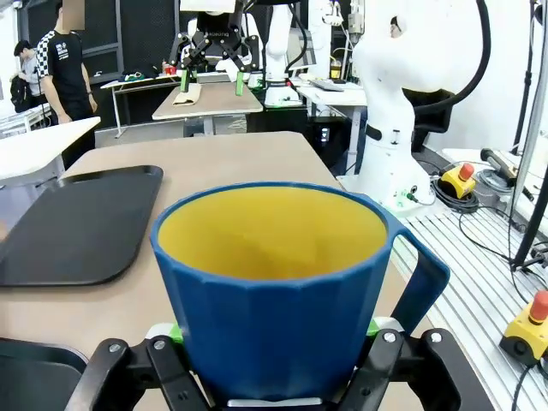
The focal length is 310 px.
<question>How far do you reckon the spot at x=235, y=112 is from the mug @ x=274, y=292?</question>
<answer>Around 1.614 m</answer>
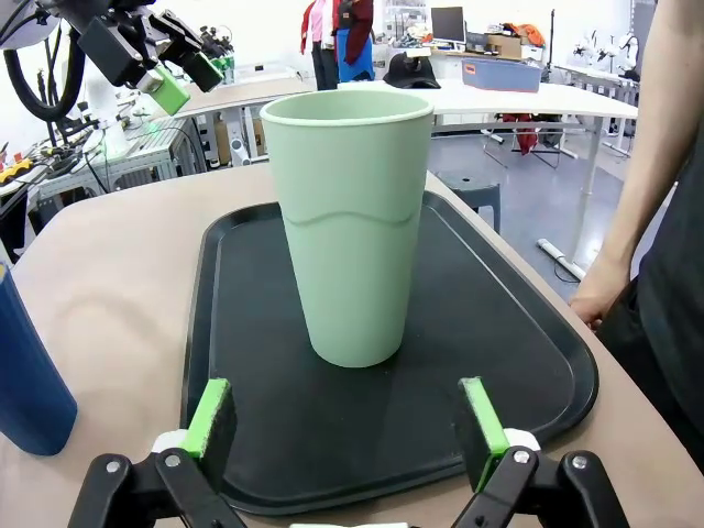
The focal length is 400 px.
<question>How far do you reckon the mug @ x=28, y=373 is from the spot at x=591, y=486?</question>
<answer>Around 0.267 m</answer>
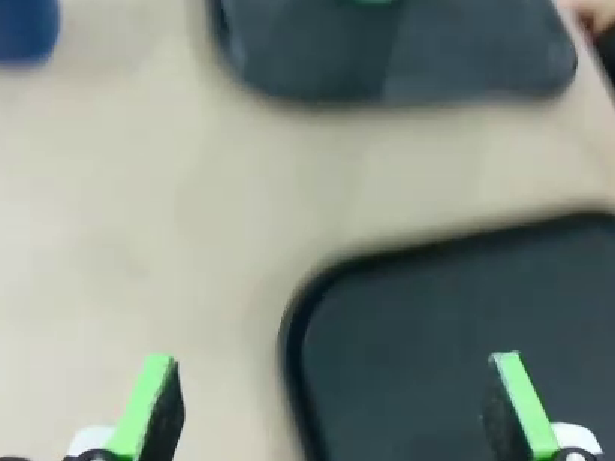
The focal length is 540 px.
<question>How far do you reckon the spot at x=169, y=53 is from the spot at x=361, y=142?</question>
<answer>Around 0.126 m</answer>
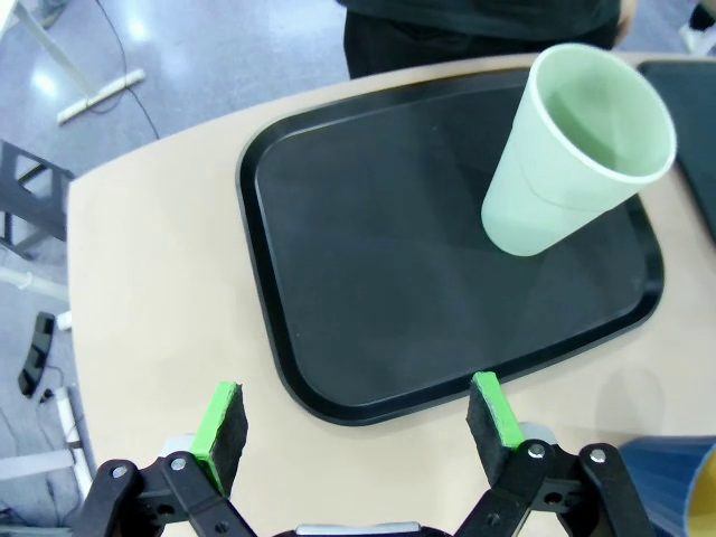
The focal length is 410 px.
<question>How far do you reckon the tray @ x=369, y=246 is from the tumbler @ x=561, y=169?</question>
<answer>Around 0.170 m</answer>
